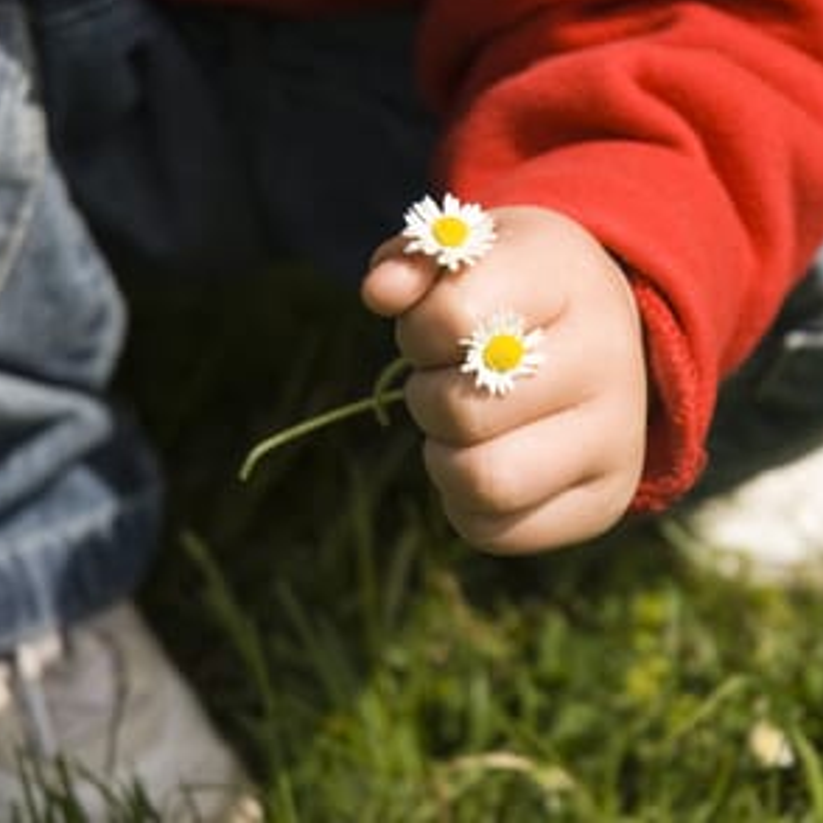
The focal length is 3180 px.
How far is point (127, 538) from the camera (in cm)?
83.9
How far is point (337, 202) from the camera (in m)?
0.856
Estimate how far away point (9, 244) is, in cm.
77.9
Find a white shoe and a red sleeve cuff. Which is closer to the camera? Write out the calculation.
White shoe: at (807, 513), depth ≈ 90.4 cm
Red sleeve cuff: at (670, 407), depth ≈ 67.3 cm
Comparison: 67.3 < 90.4
Closer: red sleeve cuff
